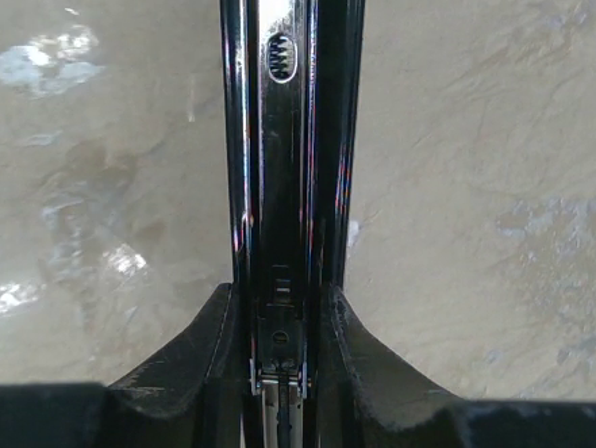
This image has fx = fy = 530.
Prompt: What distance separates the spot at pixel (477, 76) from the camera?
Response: 0.218 metres

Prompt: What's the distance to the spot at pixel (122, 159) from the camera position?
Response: 0.190 metres

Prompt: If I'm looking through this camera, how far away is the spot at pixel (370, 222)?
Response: 0.226 metres

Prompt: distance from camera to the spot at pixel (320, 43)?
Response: 0.106 metres

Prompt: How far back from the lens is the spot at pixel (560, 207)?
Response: 0.251 metres

